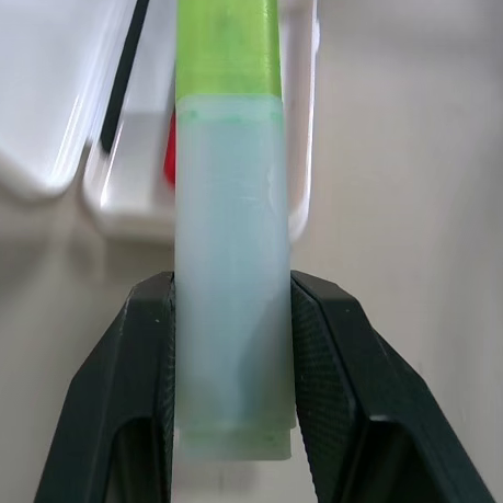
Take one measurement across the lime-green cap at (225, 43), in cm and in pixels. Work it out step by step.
Physical span ≈ 2.4 cm
Opposite edges: (178, 43), (278, 43)
Span in pixels = 278 - 178 = 100 px
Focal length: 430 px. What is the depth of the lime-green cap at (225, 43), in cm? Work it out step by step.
Distance = focal length · physical span / span in pixels = 430 · 2.4 / 100 = 10.3 cm
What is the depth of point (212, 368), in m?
0.086
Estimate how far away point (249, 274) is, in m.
0.089
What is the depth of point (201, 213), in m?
0.093
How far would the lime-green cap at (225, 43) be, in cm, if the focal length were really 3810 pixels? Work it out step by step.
Distance = focal length · physical span / span in pixels = 3810 · 2.4 / 100 = 91.4 cm
